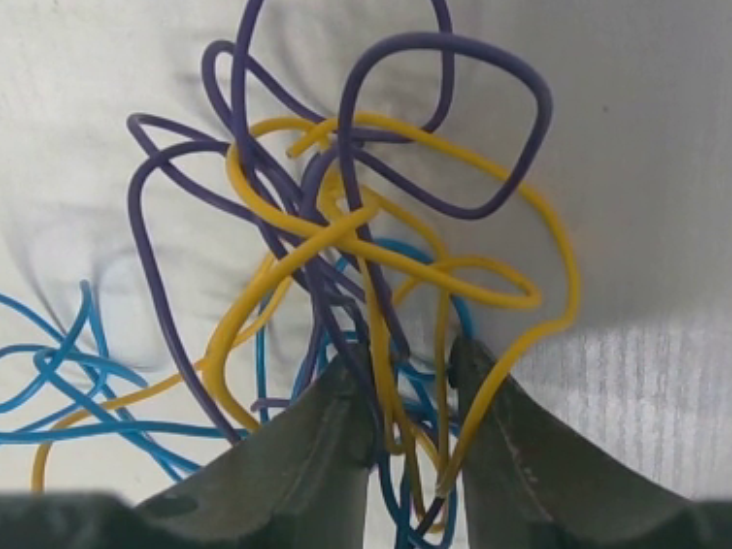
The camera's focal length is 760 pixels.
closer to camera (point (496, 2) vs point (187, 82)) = point (496, 2)
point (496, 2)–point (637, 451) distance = 8.9cm
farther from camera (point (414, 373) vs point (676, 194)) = point (414, 373)
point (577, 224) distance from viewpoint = 12.5cm
